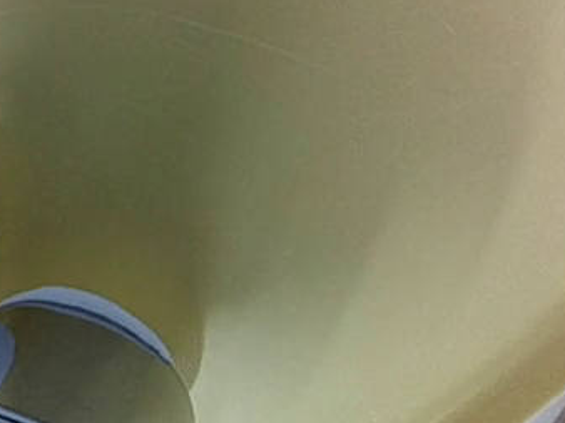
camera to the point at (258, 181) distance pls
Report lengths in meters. 0.114 m
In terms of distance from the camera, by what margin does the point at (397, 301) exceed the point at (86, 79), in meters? 0.025 m
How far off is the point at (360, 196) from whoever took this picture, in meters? 0.118 m
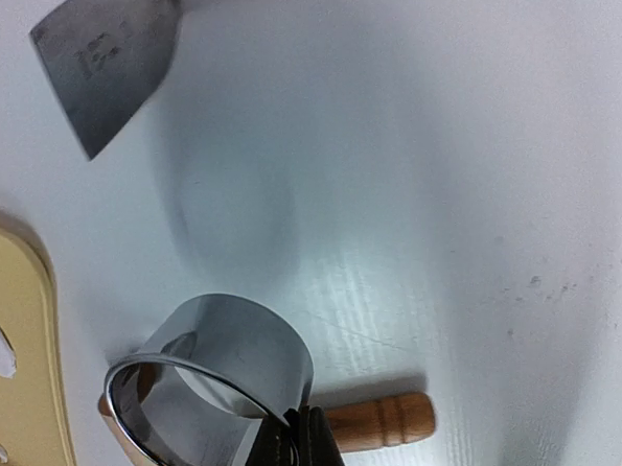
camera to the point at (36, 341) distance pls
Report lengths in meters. 0.185 m
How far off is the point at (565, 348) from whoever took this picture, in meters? 0.182 m
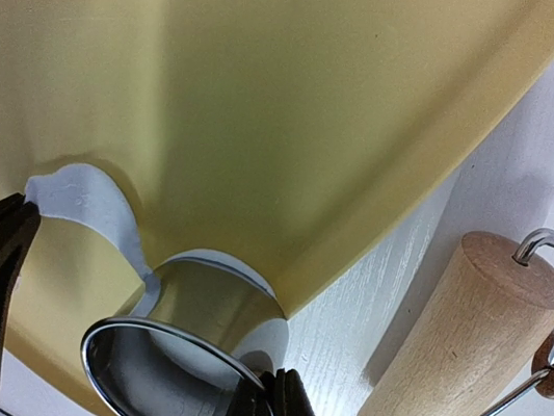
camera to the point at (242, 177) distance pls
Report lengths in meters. 0.108 m
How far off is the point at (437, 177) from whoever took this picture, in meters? 0.088 m
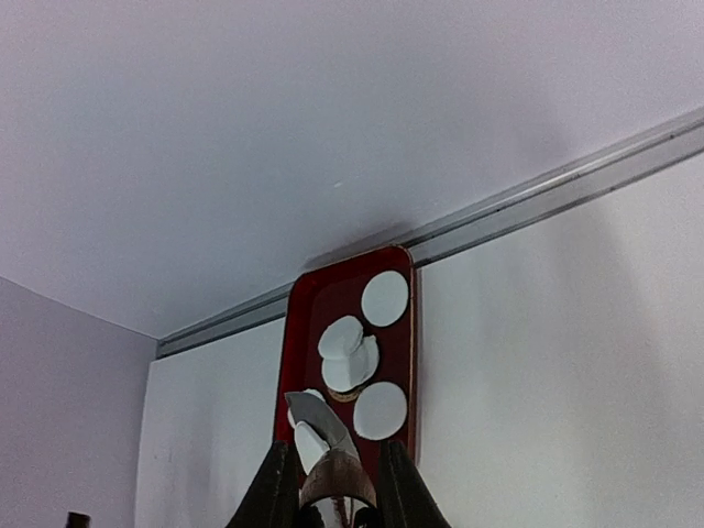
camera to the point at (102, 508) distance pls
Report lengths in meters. 0.525 m
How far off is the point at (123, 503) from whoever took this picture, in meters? 0.563 m
